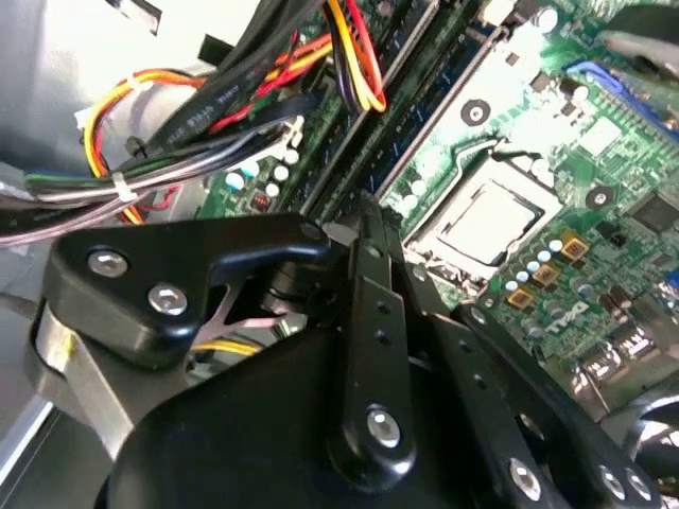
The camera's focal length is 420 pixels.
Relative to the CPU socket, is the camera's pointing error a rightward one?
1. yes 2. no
2. no
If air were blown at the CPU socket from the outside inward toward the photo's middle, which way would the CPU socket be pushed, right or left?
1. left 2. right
1. left
